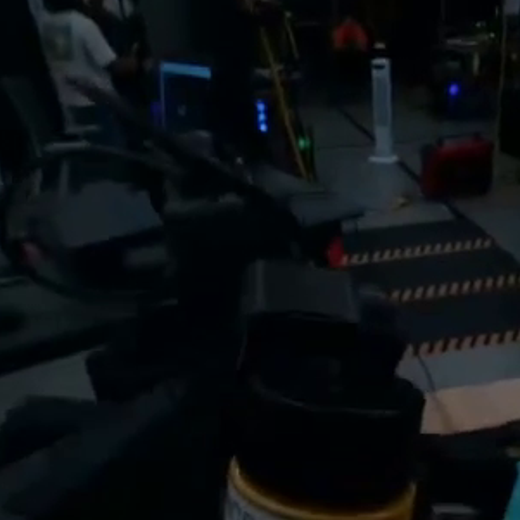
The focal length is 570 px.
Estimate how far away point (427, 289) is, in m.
2.952
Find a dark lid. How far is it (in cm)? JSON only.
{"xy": [327, 441], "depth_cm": 12.1}
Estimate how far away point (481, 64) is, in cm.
550.8
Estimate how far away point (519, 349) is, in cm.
238.2
